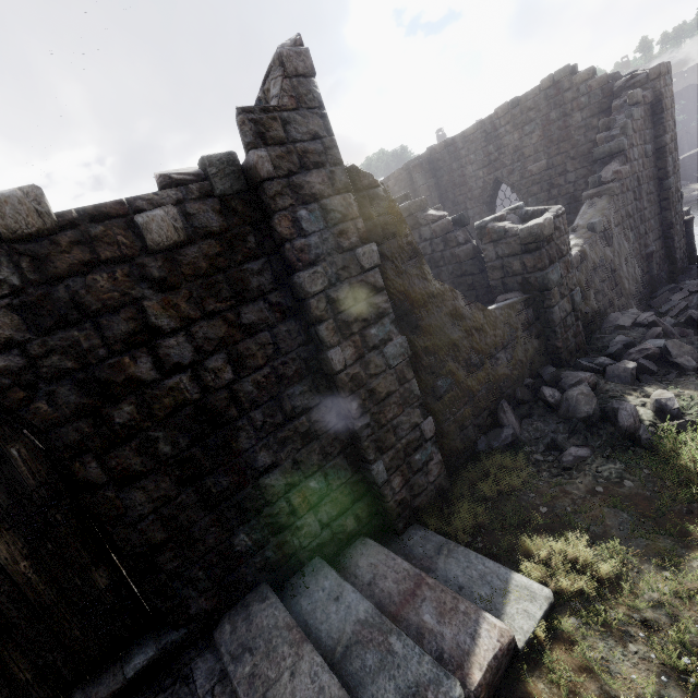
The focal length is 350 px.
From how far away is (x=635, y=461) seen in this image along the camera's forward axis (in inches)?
210

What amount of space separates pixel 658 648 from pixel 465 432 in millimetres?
3680

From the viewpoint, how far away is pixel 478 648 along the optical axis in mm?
3334

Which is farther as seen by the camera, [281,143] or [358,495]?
[358,495]

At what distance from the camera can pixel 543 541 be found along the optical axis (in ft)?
15.1

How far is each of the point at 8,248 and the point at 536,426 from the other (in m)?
7.89

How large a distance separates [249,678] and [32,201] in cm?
486

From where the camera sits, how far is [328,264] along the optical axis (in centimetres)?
458

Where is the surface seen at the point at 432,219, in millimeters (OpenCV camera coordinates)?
(2280, -3532, 9539)

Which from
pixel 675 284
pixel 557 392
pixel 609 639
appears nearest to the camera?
pixel 609 639

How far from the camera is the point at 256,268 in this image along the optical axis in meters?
4.35

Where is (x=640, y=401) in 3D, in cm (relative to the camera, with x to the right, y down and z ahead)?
(536, 97, 641)

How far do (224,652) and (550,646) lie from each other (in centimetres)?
338

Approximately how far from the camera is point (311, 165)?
444cm

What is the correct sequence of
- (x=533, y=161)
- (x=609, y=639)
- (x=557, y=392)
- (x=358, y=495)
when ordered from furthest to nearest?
(x=533, y=161), (x=557, y=392), (x=358, y=495), (x=609, y=639)

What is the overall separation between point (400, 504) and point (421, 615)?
5.17 ft

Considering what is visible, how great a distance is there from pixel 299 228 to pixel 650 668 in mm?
5607

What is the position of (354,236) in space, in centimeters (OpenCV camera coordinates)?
(8, -156, 482)

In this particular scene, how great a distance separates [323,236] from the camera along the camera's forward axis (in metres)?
4.54

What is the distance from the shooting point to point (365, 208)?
530 centimetres

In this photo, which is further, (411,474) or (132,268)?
(411,474)

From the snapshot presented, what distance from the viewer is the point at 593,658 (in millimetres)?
3297
